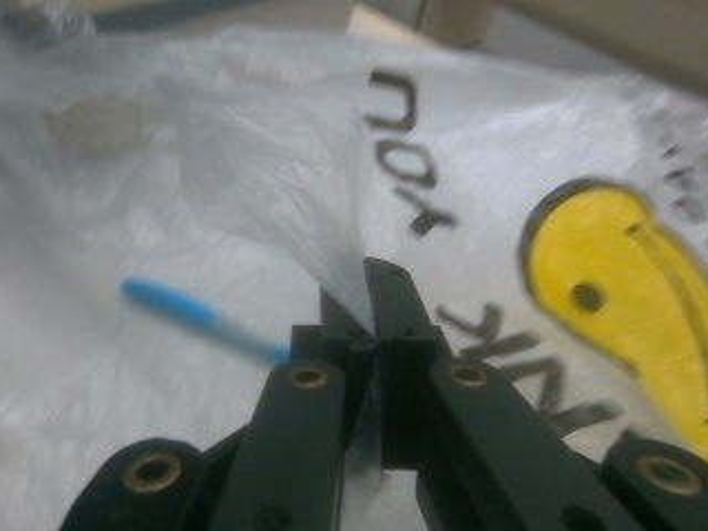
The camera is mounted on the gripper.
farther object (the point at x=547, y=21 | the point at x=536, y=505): point at x=547, y=21
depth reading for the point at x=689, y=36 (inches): 51.9
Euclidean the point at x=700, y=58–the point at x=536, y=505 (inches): 65.4
